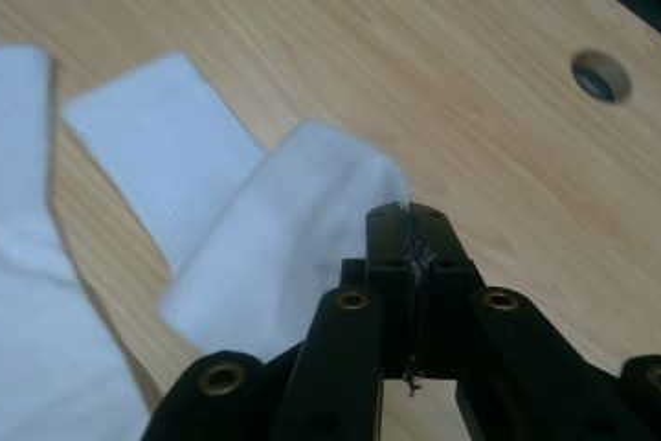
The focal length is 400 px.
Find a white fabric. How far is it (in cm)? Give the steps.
Pixel: (179, 153)
Edge pixels: (122, 190), (230, 114)
Span in the image = sqrt((230 - 122)^2 + (190 - 114)^2) = 132 px
Real span: about 6.8 cm
Distance = focal length * real span / span in the image = 400 * 6.8 / 132 = 20.6 cm
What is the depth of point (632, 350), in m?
0.22
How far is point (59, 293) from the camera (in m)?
0.17
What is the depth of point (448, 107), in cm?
25.7
